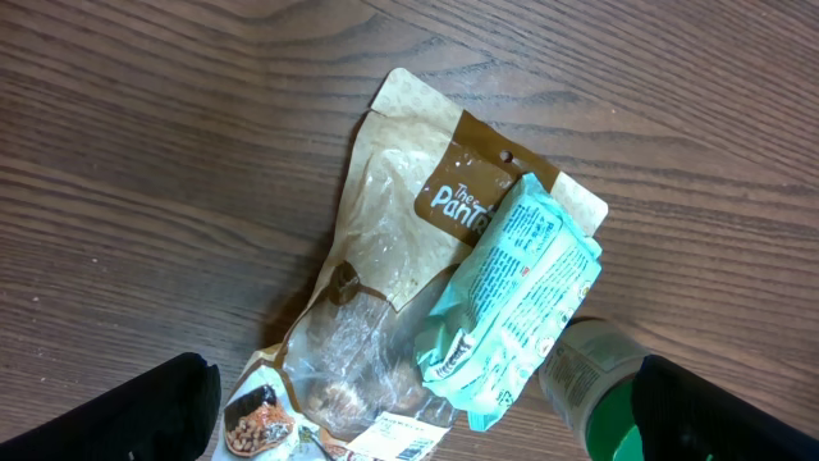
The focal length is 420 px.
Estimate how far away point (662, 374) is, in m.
0.083
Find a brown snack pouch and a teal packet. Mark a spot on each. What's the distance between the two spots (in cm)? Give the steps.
Brown snack pouch: at (330, 396), depth ≈ 22.5 cm
Teal packet: at (507, 305), depth ≈ 21.4 cm
Difference across the image ≈ 10.7 cm
Depth difference = 22.5 - 21.4 = 1.1 cm
Total distance = sqrt(difference across the image^2 + depth difference^2) = sqrt(10.7^2 + 1.1^2) = 10.8 cm
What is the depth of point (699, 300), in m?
0.285
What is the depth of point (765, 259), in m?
0.284
